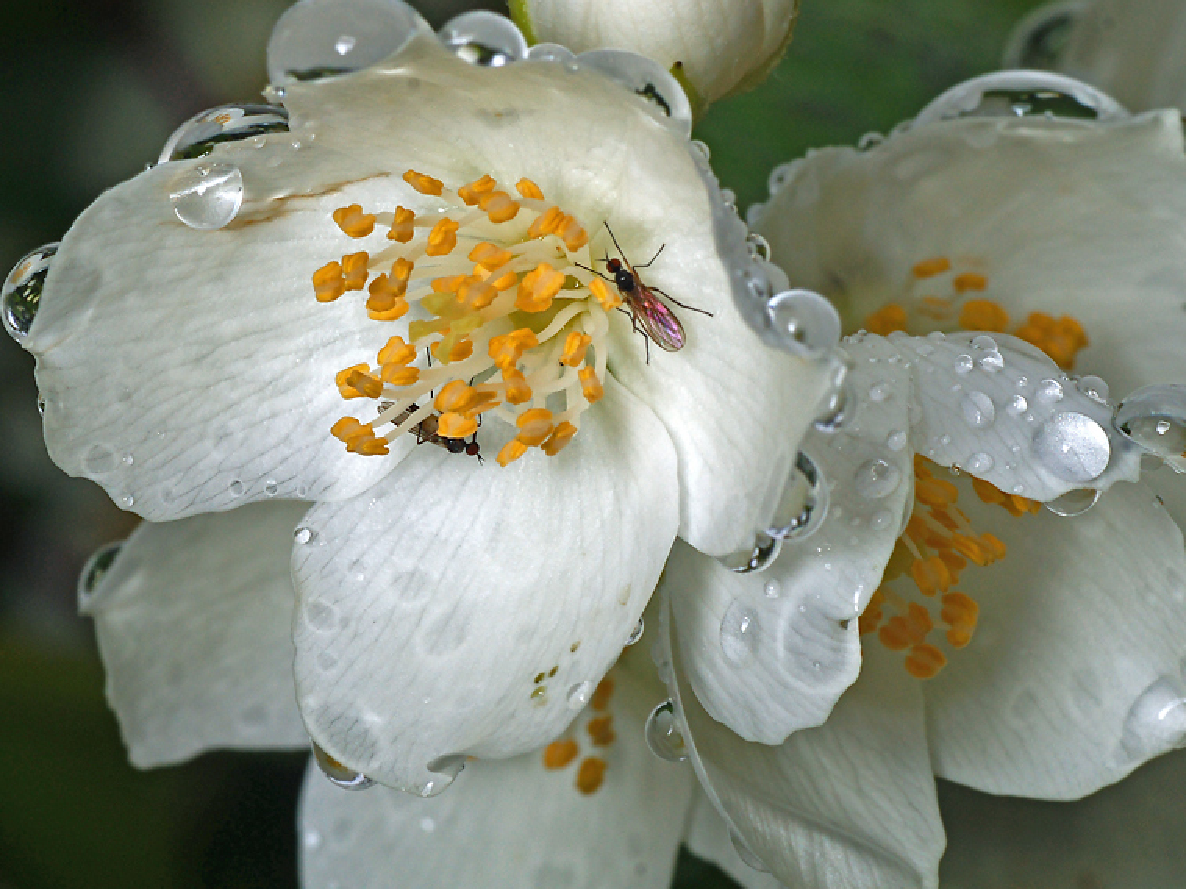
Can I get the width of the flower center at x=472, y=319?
roughly 11 mm
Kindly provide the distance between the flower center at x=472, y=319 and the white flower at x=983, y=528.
~19 mm
